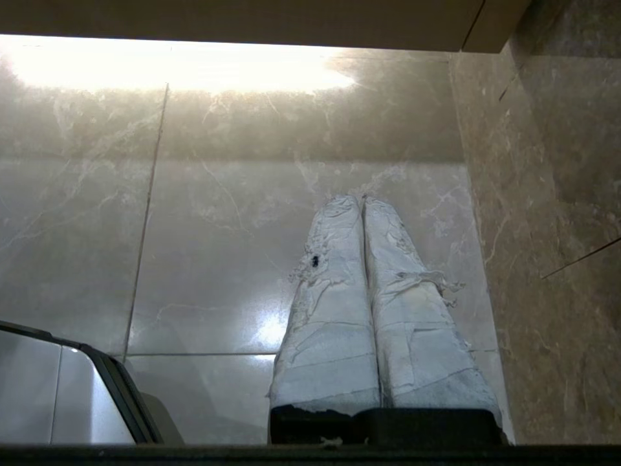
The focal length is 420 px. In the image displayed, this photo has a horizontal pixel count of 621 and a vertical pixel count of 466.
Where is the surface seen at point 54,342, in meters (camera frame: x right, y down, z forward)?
(-0.234, 0.100, 0.385)

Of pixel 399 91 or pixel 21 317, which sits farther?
pixel 399 91

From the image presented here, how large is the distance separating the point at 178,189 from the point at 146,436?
1.418 feet

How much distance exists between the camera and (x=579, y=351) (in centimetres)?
45.4

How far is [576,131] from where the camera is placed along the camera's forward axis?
0.459m

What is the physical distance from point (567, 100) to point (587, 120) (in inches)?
1.88

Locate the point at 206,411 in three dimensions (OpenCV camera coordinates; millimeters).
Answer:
(-144, 250, 585)

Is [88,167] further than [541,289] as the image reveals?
Yes

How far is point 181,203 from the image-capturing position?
711mm

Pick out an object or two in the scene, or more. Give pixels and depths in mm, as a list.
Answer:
- brown marble wall [607,195]: 412 mm

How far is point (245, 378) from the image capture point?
0.604m

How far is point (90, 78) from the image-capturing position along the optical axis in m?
0.805

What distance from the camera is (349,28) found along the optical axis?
22.24 inches

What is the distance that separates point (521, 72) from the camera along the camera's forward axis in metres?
0.575

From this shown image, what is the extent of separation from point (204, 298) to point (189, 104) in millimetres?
377

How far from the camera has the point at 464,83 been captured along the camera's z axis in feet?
2.576

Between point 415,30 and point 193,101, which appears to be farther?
point 193,101

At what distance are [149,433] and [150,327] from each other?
25.5 cm
